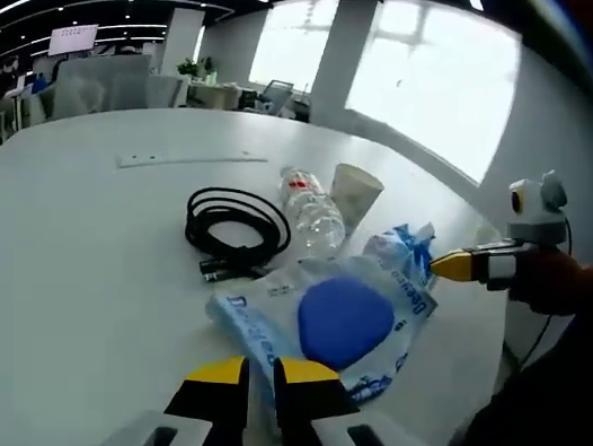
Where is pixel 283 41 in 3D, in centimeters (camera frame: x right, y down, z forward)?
(-13.6, -304.7, 312.2)

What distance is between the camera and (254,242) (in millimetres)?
253

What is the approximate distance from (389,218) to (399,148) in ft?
7.302

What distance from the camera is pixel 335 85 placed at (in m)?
2.684

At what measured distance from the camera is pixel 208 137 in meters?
0.487

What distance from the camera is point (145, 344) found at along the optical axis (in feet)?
0.428

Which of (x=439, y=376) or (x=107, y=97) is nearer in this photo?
(x=439, y=376)

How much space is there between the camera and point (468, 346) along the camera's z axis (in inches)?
7.95

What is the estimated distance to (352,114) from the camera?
2626mm

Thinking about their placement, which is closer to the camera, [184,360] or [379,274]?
[184,360]

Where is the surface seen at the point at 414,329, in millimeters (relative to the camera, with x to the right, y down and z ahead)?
(123, 104, 204)

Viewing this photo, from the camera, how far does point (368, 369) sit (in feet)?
0.533

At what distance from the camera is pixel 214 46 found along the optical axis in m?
4.227

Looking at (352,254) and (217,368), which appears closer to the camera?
(217,368)

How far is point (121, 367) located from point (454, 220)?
76.0 cm

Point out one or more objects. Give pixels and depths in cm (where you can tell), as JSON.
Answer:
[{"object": "white tabletop", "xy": [59, 252]}, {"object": "blue-disc wipes pack", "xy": [343, 322], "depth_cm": 18.6}]

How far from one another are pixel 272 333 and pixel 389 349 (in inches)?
4.35

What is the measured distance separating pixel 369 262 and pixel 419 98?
251.4cm
